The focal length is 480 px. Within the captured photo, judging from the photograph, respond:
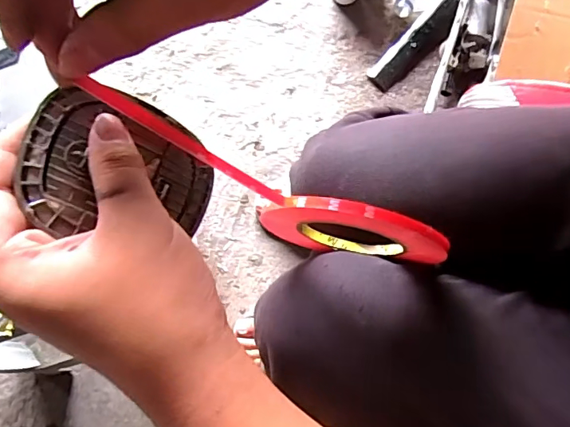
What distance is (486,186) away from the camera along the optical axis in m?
0.360

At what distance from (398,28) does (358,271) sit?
0.848 metres

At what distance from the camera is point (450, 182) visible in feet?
1.183

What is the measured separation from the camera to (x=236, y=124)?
1.014m

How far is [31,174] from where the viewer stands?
20.7 cm

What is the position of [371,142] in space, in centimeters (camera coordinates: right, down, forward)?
(6.8, -5.6, 37.9)

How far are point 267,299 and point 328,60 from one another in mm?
788

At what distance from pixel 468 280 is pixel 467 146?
102mm

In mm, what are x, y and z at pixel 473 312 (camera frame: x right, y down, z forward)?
(134, 71, 342)

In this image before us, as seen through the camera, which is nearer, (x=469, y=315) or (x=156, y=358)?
(x=156, y=358)

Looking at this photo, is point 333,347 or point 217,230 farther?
point 217,230

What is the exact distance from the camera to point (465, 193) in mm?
361

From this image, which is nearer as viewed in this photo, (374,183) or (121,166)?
(121,166)

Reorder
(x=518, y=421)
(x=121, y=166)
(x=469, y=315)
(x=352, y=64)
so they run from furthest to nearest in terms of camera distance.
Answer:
(x=352, y=64) → (x=469, y=315) → (x=518, y=421) → (x=121, y=166)

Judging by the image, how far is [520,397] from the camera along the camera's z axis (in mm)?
310

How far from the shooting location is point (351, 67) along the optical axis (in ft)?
3.413

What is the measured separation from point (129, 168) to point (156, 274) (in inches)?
1.93

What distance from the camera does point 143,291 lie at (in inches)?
7.25

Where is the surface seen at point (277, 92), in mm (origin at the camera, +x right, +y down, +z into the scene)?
(-17, -259, 1028)

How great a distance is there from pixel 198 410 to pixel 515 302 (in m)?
0.262

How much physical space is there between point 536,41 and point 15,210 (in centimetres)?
100.5

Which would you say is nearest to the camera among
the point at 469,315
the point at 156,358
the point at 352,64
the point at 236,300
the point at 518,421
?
the point at 156,358

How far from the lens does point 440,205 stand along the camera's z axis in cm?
36.1
